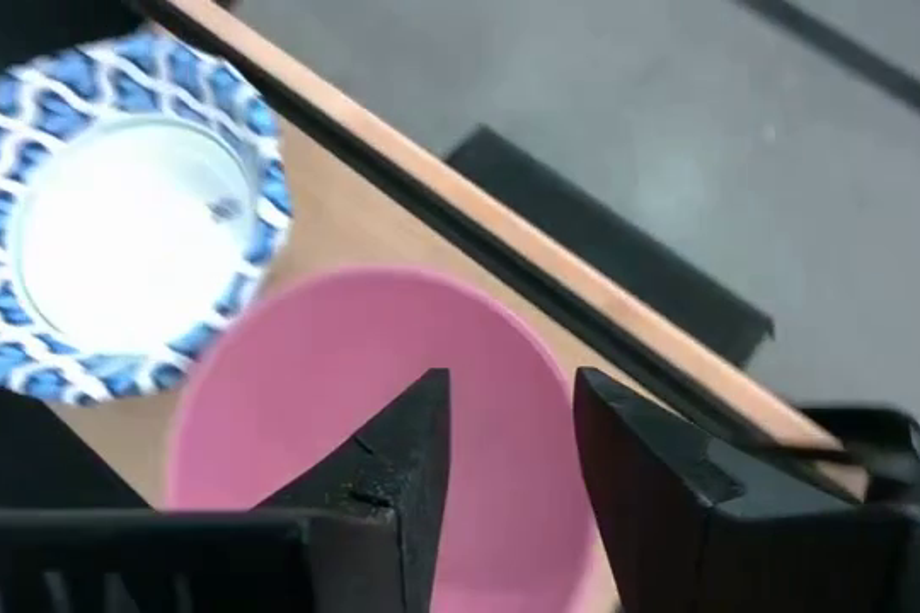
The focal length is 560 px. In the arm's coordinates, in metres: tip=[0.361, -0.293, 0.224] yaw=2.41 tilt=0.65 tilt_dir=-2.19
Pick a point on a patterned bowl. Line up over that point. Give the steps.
Patterned bowl: pixel (109, 198)
Going straight down, the gripper lands at: (529, 434)
Offset right in the image ≈ -0.223 m
Offset up in the image ≈ 0.128 m
Image right, in the arm's axes = (cos(yaw), sin(yaw)) = (cos(2.41), sin(2.41)) = (-0.744, 0.668)
Image up, in the arm's axes = (-sin(yaw), cos(yaw)) = (-0.668, -0.744)
Move = offset right × image right + offset up × image up = -0.223 × (-0.744, 0.668) + 0.128 × (-0.668, -0.744) = (0.080, -0.244) m
Target = tip + move = (0.361, -0.293) + (0.080, -0.244) = (0.441, -0.537) m
Distance to move = √(0.080² + (-0.244)²) = 0.257 m
Lined up before the move (within 0.02 m)? 0.257 ≥ 0.02, so no
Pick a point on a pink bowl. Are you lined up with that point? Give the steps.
Pink bowl: pixel (322, 355)
Going straight down, the gripper lands at: (529, 434)
Offset right in the image ≈ -0.077 m
Offset up in the image ≈ 0.029 m
Image right, in the arm's axes = (cos(yaw), sin(yaw)) = (cos(2.41), sin(2.41)) = (-0.744, 0.668)
Image up, in the arm's axes = (-sin(yaw), cos(yaw)) = (-0.668, -0.744)
Move = offset right × image right + offset up × image up = -0.077 × (-0.744, 0.668) + 0.029 × (-0.668, -0.744) = (0.038, -0.073) m
Target = tip + move = (0.361, -0.293) + (0.038, -0.073) = (0.399, -0.366) m
Distance to move = √(0.038² + (-0.073)²) = 0.082 m
Lined up (within 0.02 m)? 0.082 ≥ 0.02, so no
